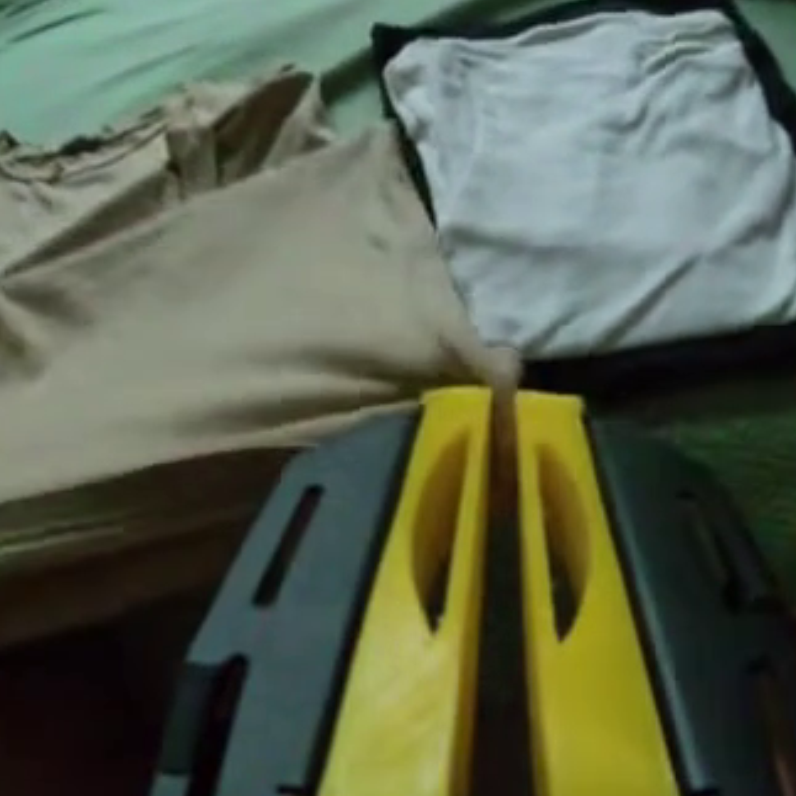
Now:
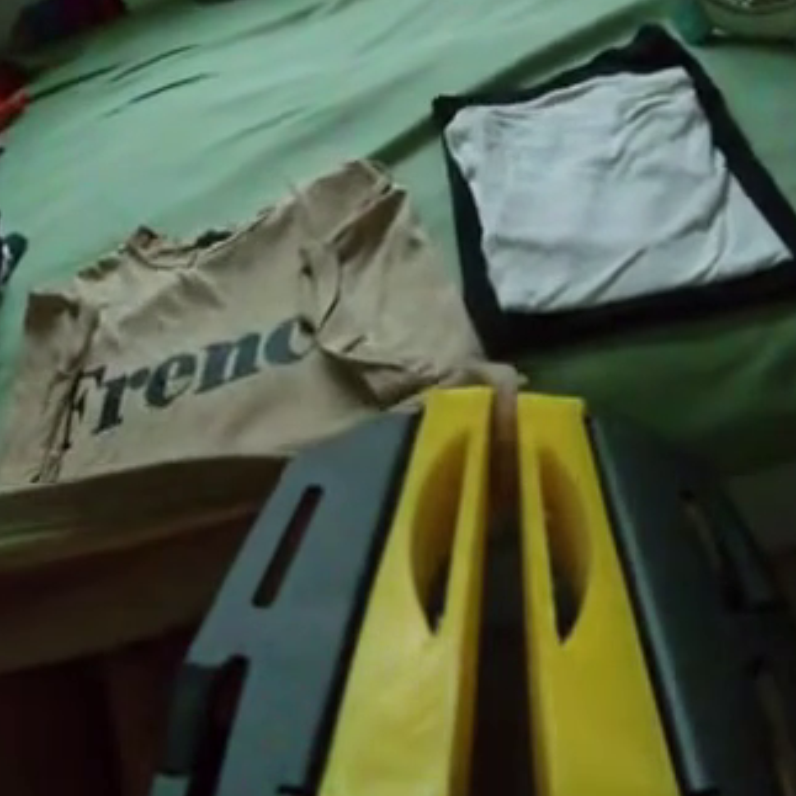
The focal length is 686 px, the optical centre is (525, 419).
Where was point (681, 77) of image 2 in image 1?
[718, 22]
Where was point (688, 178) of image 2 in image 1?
[741, 157]
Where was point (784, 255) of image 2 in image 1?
out of view
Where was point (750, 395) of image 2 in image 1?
out of view
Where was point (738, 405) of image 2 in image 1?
out of view
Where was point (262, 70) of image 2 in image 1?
[167, 2]
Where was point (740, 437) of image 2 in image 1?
out of view
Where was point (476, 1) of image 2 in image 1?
out of view
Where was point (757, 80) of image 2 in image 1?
out of view
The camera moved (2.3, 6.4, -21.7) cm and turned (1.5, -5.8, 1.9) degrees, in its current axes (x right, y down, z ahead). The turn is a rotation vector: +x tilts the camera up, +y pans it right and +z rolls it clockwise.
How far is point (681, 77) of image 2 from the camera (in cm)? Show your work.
In image 1: (718, 22)
Lens distortion: too large to triangulate
Depth ≈ 70.2 cm
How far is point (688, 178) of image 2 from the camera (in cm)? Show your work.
In image 1: (741, 157)
Lens distortion: too large to triangulate
Depth ≈ 62.4 cm
